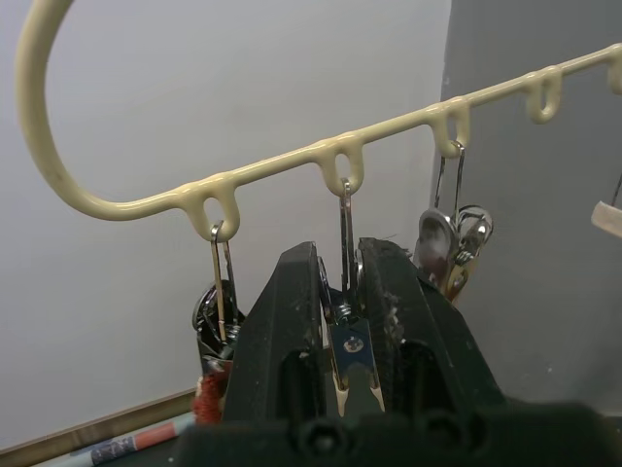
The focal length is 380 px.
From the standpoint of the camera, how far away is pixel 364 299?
0.092 m

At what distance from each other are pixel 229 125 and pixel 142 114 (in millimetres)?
141

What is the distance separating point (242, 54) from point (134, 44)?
0.529ft

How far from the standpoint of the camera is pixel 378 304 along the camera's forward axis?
74mm

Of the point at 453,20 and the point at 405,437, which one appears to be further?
the point at 453,20

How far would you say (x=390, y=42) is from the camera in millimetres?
684

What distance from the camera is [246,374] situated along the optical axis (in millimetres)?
63

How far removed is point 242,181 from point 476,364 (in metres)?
0.081

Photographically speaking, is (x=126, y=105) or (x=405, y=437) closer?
(x=405, y=437)

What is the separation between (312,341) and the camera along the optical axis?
0.220ft

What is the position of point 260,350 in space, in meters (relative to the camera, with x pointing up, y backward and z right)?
(-0.020, -0.066, -0.009)

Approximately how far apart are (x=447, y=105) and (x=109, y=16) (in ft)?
1.916

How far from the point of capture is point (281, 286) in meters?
0.080

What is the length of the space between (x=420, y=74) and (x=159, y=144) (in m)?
0.498

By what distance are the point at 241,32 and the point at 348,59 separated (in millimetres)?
192

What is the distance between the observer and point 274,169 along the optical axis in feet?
0.387

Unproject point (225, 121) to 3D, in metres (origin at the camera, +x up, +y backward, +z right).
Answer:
(0.193, -0.657, -0.153)

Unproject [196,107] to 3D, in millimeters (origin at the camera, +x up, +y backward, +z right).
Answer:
(210, -633, -197)

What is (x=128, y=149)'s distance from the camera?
628mm

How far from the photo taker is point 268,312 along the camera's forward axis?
73 mm

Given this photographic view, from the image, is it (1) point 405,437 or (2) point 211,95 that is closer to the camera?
(1) point 405,437
